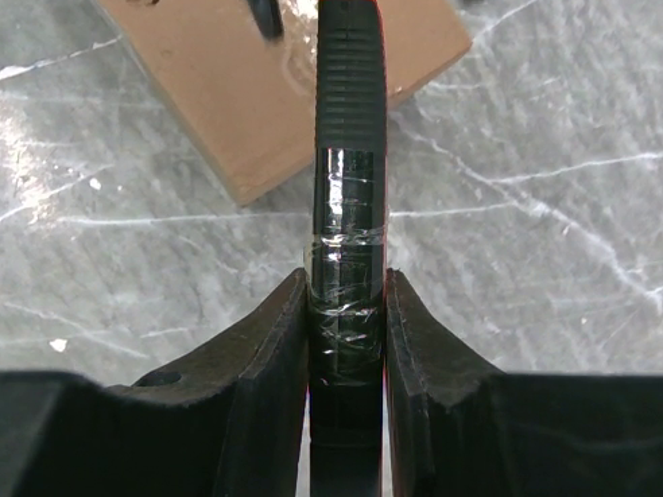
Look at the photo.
| camera-nearest of the surface at <574, 23> and the surface at <101, 47> | surface at <101, 47> |
| the surface at <337, 65>-the surface at <200, 46> closer to camera | surface at <337, 65> |
| the surface at <651, 117>/the surface at <12, 287> closer to camera | surface at <12, 287> |
